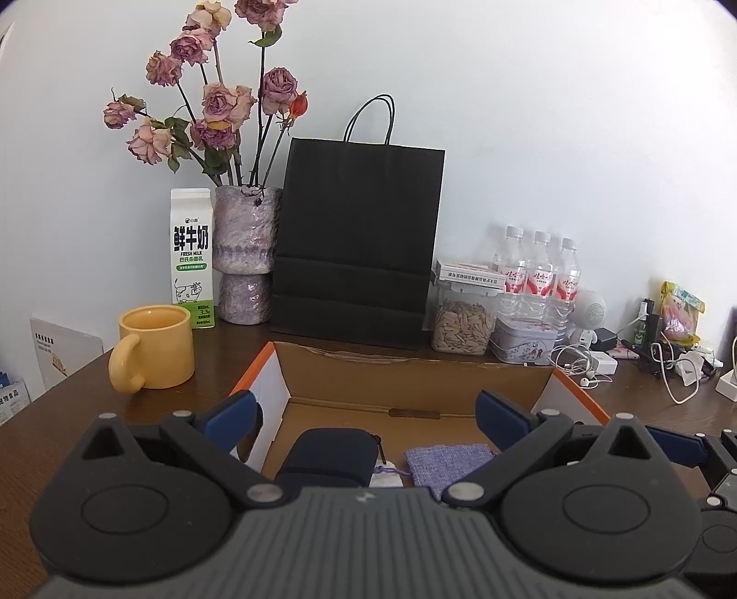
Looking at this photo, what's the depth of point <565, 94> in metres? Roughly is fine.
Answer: Looks like 0.53 m.
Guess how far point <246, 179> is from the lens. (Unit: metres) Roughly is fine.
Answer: I'd say 0.59 m.
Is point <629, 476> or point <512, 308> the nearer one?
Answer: Going with point <629, 476>.
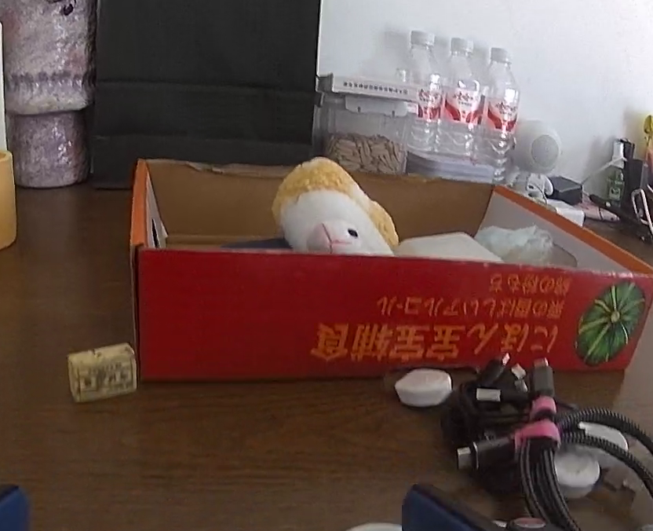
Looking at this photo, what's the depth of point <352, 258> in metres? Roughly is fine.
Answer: Looks like 0.28 m.
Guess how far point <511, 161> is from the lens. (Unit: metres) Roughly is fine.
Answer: I'd say 0.85 m.
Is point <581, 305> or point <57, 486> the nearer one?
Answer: Going with point <57, 486>.
